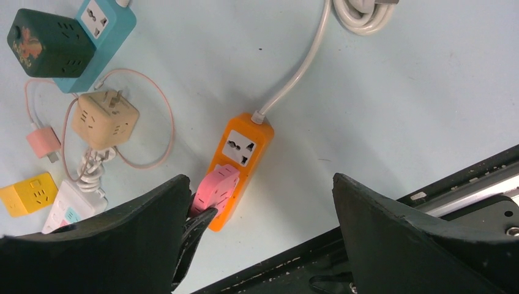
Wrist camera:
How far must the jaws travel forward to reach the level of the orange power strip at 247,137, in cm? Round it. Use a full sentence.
Along the gripper's pointing direction, the orange power strip at 247,137 lies ahead of the fingertips by 11 cm.

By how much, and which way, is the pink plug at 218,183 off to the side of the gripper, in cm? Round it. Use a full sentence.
Taken left-right from the claw, the pink plug at 218,183 is located 4 cm to the left.

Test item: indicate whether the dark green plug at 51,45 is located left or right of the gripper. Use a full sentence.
With respect to the fingers, the dark green plug at 51,45 is located on the left.

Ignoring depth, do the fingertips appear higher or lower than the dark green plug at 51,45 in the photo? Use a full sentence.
In the photo, the fingertips appear lower than the dark green plug at 51,45.

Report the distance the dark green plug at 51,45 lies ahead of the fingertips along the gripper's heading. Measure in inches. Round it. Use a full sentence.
Along where the gripper points, the separation between its tips and the dark green plug at 51,45 is 7 in.

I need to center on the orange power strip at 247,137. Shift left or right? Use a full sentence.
The orange power strip at 247,137 lies to the gripper's left.

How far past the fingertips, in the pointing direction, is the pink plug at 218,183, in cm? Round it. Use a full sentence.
Only counting the approach direction, the pink plug at 218,183 is forward of the fingertip plane by 6 cm.

